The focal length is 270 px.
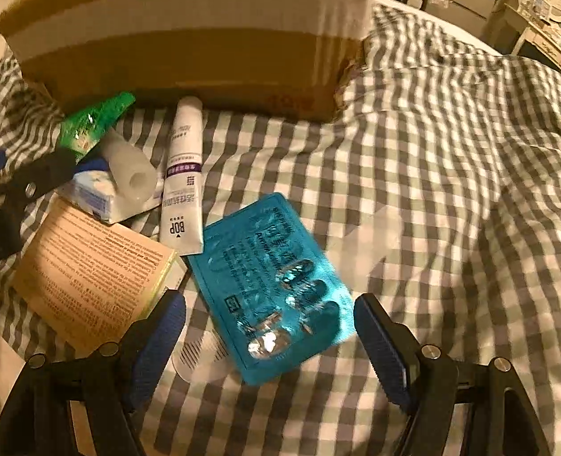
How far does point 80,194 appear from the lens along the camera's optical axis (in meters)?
0.127

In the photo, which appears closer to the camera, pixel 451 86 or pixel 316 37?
pixel 316 37

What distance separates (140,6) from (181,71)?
0.055 m

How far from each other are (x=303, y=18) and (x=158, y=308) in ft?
0.502

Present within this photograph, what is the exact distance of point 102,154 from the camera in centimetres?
14.1

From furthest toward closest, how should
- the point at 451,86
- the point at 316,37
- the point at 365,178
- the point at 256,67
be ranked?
the point at 451,86 → the point at 365,178 → the point at 256,67 → the point at 316,37

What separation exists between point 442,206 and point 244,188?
14.0 cm

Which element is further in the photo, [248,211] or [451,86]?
[451,86]

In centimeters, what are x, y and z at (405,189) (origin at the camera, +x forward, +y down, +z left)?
(17.8, -2.6, -8.8)

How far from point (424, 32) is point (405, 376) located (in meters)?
0.376

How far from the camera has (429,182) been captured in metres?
0.182

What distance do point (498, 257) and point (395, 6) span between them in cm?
44.7

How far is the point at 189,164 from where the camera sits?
16.5 centimetres

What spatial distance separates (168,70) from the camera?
0.147m

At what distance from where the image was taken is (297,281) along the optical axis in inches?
5.60

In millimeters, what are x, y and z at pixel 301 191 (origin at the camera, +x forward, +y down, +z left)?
(175, -23, -13)

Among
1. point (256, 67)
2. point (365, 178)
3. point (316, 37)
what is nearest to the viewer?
point (316, 37)

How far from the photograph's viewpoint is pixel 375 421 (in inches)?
4.64

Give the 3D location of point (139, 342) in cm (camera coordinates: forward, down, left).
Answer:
(7.3, 3.6, 4.4)

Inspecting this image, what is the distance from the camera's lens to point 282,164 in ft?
0.597

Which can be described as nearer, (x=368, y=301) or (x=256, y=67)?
(x=368, y=301)

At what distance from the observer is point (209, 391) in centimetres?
12.5

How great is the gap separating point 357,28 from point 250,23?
59 mm
